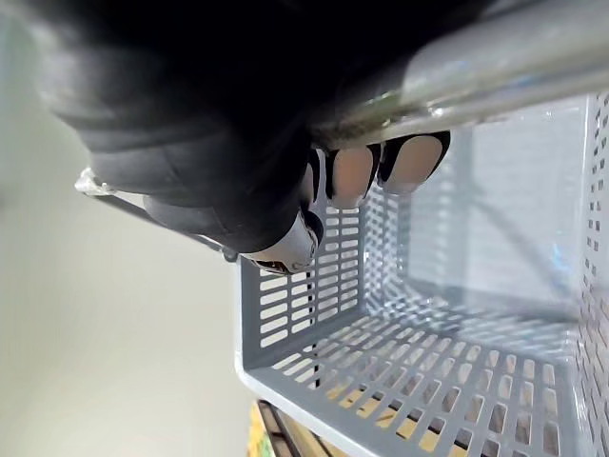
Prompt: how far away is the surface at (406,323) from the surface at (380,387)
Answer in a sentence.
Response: Measured in 3D, the distance from the surface at (380,387) to the surface at (406,323) is 107 mm.

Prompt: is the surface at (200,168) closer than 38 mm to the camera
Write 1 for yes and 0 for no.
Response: 0

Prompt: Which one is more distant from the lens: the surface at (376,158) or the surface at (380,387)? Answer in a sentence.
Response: Comparing how far the surface at (376,158) and the surface at (380,387) are from the camera, the farther is the surface at (380,387).

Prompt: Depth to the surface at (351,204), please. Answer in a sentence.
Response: Relative to the camera, the surface at (351,204) sits at a depth of 112 mm.

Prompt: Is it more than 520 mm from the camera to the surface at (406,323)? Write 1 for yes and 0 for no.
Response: 0

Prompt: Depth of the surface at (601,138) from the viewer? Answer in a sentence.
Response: Looking through the camera, the surface at (601,138) is about 186 mm away.

